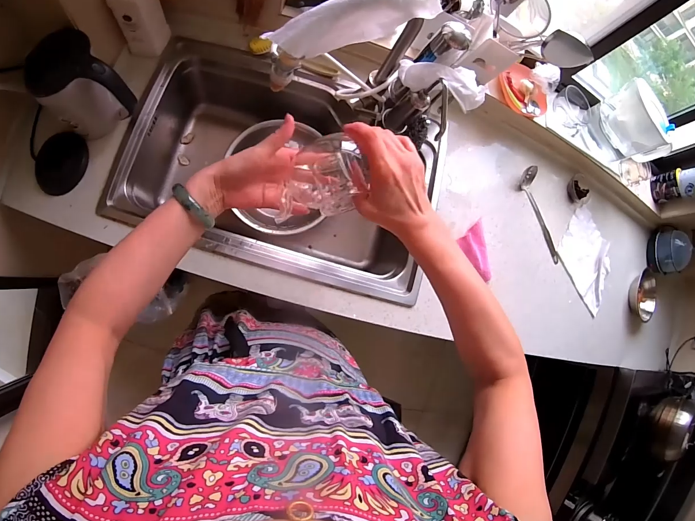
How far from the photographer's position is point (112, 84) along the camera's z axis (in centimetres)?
43.1

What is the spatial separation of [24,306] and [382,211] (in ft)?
5.21

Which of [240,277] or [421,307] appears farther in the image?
[421,307]

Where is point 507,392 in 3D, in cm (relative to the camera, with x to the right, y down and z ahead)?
(18.3, 14.9, 35.1)

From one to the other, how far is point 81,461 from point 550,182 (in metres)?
1.10

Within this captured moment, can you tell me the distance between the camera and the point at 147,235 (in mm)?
332

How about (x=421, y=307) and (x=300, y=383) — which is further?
(x=421, y=307)

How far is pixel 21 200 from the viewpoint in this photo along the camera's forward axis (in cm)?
52.7

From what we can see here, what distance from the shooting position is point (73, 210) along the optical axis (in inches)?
21.79

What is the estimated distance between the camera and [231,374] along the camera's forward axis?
0.36m

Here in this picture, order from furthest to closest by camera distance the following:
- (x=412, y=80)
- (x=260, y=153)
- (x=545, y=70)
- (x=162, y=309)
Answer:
(x=545, y=70), (x=162, y=309), (x=412, y=80), (x=260, y=153)

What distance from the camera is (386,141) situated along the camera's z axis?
1.197 feet

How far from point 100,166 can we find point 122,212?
4.37 inches

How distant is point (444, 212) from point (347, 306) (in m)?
0.30

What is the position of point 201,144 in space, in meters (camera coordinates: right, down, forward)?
(-0.386, -0.309, 0.854)

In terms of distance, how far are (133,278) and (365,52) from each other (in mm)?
695

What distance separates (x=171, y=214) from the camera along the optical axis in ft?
1.14

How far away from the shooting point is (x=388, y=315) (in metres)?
0.71

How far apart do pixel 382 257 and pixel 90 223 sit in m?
0.70

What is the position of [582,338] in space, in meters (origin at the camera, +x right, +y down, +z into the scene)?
(0.708, 0.242, 0.874)

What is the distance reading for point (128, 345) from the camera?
55.15 inches

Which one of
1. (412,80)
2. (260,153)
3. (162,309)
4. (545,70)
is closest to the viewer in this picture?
(260,153)
